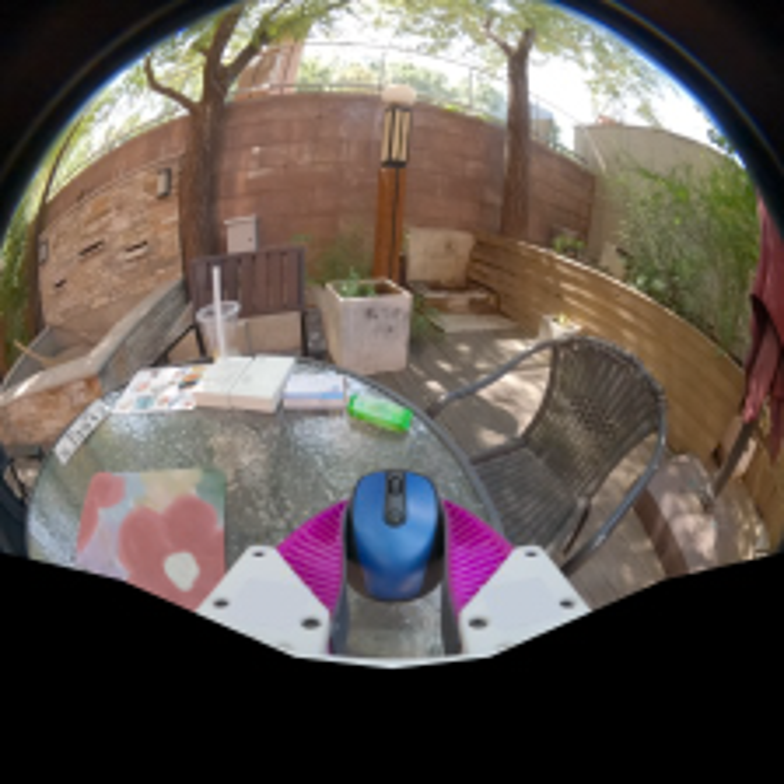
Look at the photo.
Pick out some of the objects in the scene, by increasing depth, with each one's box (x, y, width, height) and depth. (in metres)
1. green plastic case: [346, 392, 67, 38]; 0.430 m
2. colorful paper sheet: [116, 364, 94, 49]; 0.465 m
3. clear plastic cup: [196, 301, 46, 59]; 0.497 m
4. black wicker chair: [427, 336, 238, 238]; 0.720 m
5. brown wooden chair: [158, 245, 150, 119]; 1.065 m
6. white square planter: [322, 280, 91, 94]; 1.718 m
7. wooden lamp post: [374, 84, 42, 200]; 1.867 m
8. white square planter: [539, 315, 42, 25]; 2.233 m

